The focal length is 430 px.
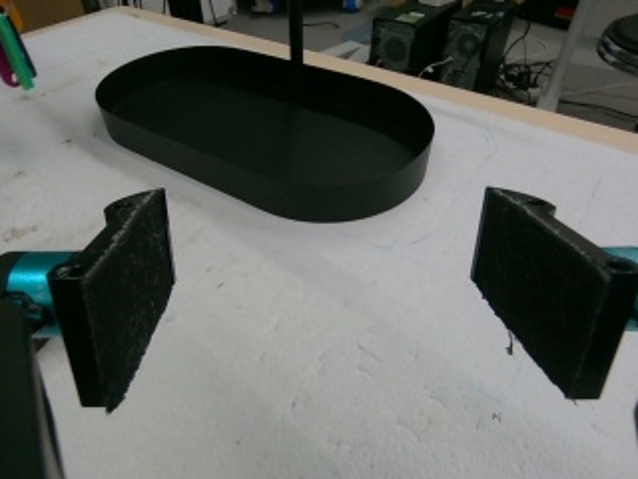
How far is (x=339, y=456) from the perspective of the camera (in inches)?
6.84

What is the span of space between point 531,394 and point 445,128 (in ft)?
0.759

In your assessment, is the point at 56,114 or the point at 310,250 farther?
the point at 56,114

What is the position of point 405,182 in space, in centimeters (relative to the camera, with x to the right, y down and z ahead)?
(5.4, -3.6, 27.8)

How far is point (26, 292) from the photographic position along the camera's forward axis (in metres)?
0.076

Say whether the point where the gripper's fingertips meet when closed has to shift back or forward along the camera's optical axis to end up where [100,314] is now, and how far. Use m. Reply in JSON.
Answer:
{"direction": "back", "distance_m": 0.038}

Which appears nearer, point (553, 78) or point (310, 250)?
point (310, 250)

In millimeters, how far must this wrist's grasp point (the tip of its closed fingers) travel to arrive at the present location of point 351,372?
104

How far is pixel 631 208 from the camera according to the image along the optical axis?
11.34 inches

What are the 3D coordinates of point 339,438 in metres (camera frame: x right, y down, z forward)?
(0.008, 0.082, 0.179)

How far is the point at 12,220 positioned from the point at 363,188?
0.775 feet

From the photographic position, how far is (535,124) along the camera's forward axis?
36.6 centimetres

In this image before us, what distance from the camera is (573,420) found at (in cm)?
18.7

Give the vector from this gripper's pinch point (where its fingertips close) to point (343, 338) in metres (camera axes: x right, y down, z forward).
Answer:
(0.011, 0.040, 0.101)

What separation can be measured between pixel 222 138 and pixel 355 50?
161.0 centimetres

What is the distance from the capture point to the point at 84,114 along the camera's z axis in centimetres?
39.0

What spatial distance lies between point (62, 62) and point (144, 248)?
1.682ft

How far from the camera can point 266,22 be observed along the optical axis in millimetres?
2544

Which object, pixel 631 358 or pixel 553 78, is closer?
pixel 631 358

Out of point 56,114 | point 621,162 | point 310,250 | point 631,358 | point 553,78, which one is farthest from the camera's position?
point 553,78

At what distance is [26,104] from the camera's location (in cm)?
40.5

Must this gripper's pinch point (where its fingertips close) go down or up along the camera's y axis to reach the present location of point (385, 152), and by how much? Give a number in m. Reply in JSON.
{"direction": "up", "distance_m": 0.075}

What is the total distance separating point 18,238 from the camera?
0.266 meters

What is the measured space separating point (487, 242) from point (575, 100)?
6.491 ft

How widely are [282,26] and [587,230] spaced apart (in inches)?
100.28

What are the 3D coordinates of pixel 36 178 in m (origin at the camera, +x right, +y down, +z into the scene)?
(-0.215, -0.046, 0.314)

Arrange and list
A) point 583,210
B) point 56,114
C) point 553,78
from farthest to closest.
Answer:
point 553,78 → point 56,114 → point 583,210
